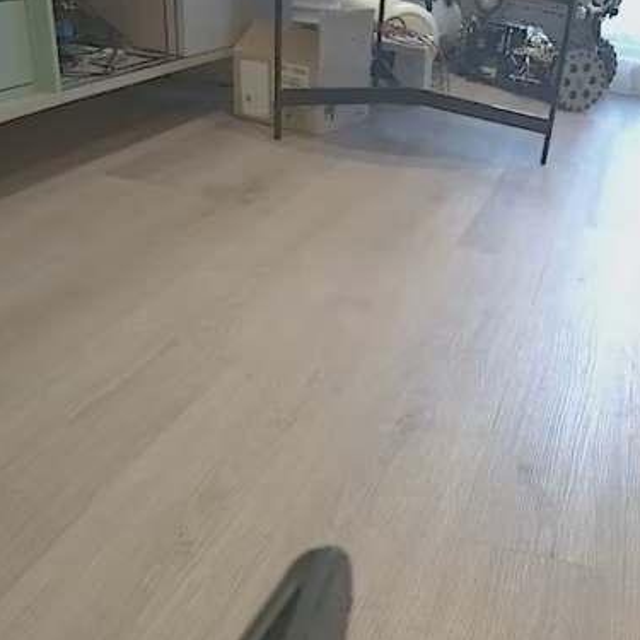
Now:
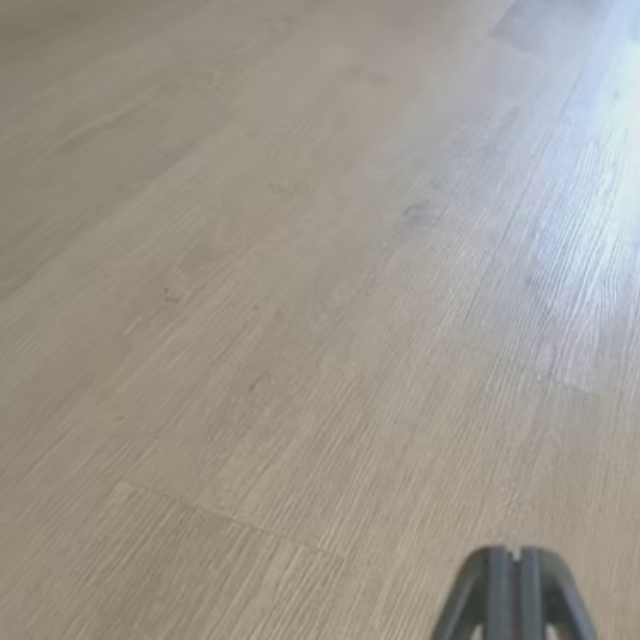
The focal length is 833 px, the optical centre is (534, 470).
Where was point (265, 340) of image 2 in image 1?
[277, 568]
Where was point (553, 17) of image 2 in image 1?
[515, 218]
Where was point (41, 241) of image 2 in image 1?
[62, 506]
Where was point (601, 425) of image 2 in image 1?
[610, 599]
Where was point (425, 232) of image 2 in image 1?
[419, 438]
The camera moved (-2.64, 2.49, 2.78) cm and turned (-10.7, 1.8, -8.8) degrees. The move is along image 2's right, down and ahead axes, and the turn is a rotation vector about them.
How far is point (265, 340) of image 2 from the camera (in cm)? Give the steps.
In image 1: (277, 568)
Lens distortion: small
With the camera's turn undone = (277, 568) rotated by (10.7, -1.8, 8.8) degrees = (248, 370)
Disparity in y = 370 - 340 = 30 px
Pixels from centre = 370 - 470 = -100 px
Depth = (focal length * move down - pixels from centre * move ahead) / disparity = (833 * 2.49 - (-100) * 2.78) / 30 = (2074.17 - (-278)) / 30 = 2352.17 / 30 = 78.4 cm
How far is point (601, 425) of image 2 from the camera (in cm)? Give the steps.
In image 1: (610, 599)
Lens distortion: small
With the camera's turn undone = (610, 599) rotated by (10.7, -1.8, 8.8) degrees = (574, 451)
Disparity in x = 574 - 601 = -27 px
Pixels from centre = 574 - 534 = 40 px
Depth = (focal length * move right - pixels from centre * move ahead) / disparity = (833 * (-2.64) - 40 * 2.78) / (-27) = (-2199.12 - 111.2) / (-27) = -2310.32 / (-27) = 85.6 cm
